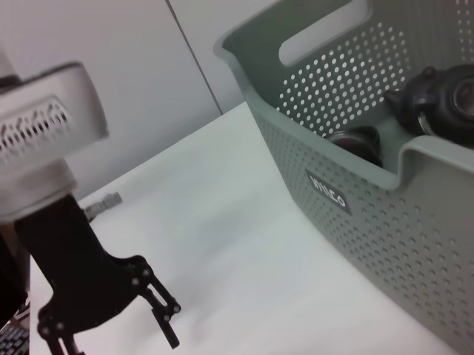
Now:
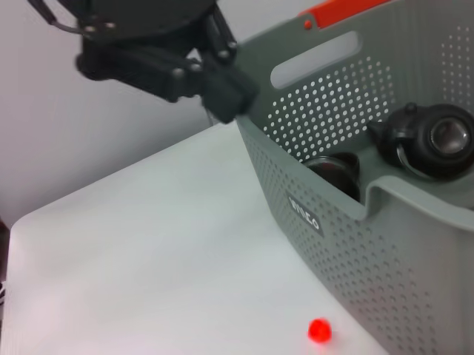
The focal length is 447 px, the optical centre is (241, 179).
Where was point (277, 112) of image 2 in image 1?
[288, 90]
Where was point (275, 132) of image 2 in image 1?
[288, 112]
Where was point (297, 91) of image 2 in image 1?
[308, 66]
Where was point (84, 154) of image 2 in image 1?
[97, 155]
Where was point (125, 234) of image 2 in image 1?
[145, 230]
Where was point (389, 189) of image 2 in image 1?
[425, 150]
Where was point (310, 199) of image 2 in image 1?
[334, 174]
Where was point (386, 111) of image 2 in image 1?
[402, 79]
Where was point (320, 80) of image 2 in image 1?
[331, 52]
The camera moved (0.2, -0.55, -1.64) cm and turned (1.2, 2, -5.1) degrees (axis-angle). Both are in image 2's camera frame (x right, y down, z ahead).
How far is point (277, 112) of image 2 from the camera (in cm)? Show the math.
In image 1: (288, 90)
Lens distortion: small
Without the rotation = (288, 90) rotated by (-1.2, -2, 5.1) degrees = (279, 104)
Parallax in y = 104 - 112 = -8 px, too small to triangulate
Estimated depth ≈ 49.8 cm
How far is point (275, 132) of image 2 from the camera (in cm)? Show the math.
In image 1: (288, 112)
Lens distortion: small
Without the rotation = (288, 112) rotated by (-1.2, -2, 5.1) degrees = (277, 125)
Parallax in y = 125 - 132 = -7 px, too small to triangulate
Estimated depth ≈ 50.7 cm
